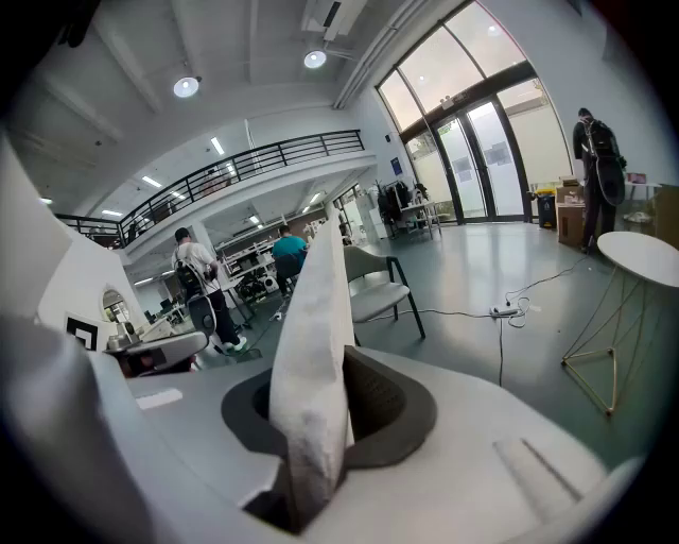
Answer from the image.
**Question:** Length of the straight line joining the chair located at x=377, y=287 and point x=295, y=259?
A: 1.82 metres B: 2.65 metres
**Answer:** A

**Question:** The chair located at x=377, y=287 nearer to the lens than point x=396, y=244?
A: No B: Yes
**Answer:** B

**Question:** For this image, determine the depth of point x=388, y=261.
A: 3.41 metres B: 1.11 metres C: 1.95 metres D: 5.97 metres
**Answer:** B

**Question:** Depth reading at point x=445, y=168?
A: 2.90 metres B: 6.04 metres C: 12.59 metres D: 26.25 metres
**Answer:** A

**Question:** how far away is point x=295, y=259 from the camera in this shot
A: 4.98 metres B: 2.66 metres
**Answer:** B

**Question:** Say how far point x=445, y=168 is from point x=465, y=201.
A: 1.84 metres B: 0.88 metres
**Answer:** B

